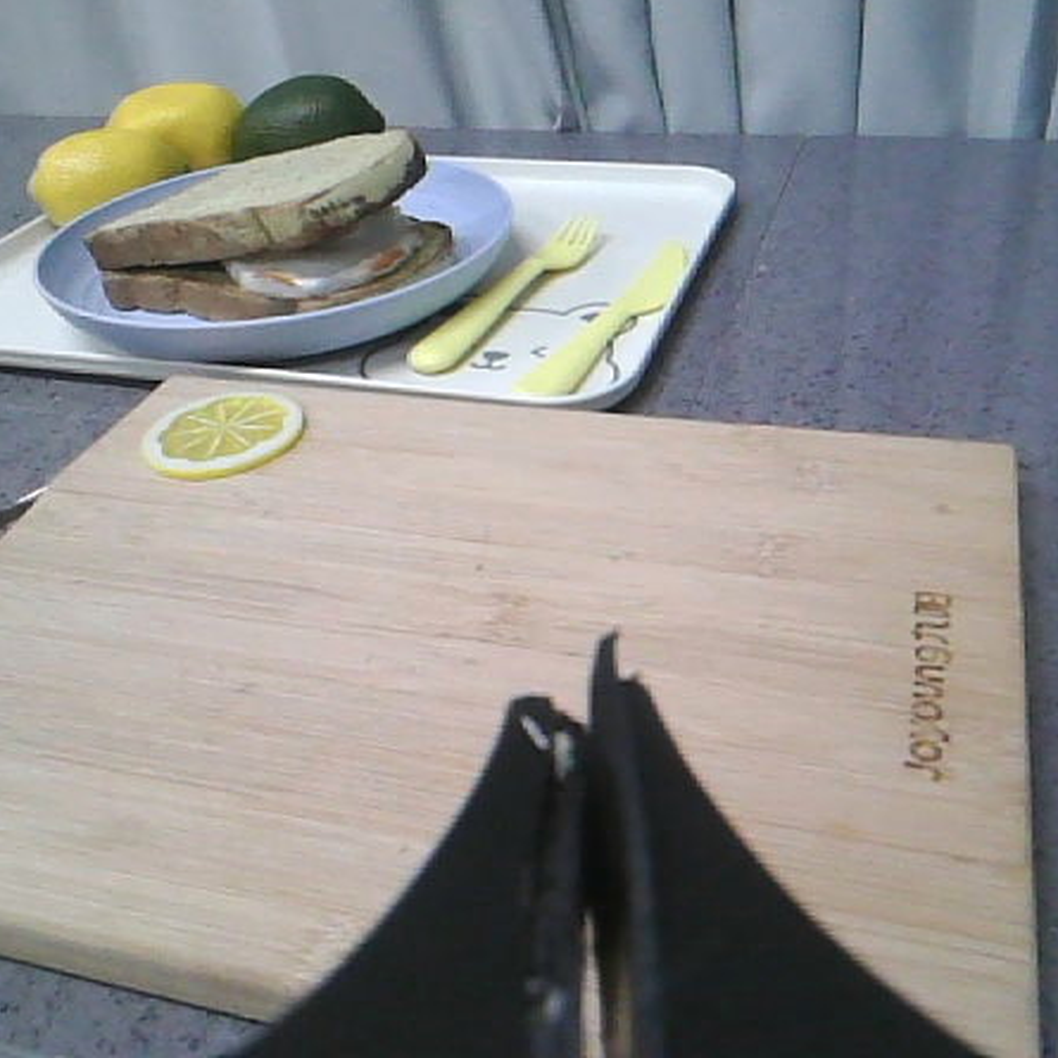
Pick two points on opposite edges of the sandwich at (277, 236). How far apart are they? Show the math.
True size ~ 13.9 cm
Opposite edges: (103, 280), (398, 206)
Size in the image = sqrt((398 - 103)**2 + (280 - 206)**2) = 304 px
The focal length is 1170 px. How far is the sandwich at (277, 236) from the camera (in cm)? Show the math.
Depth = focal length * true size / size in the image = 1170 * 13.9 / 304 = 53.5 cm
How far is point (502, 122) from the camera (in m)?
0.797
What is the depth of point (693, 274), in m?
0.551
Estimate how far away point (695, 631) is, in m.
0.330
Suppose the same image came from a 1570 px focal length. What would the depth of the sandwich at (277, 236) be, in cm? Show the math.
Depth = focal length * true size / size in the image = 1570 * 13.9 / 304 = 71.8 cm
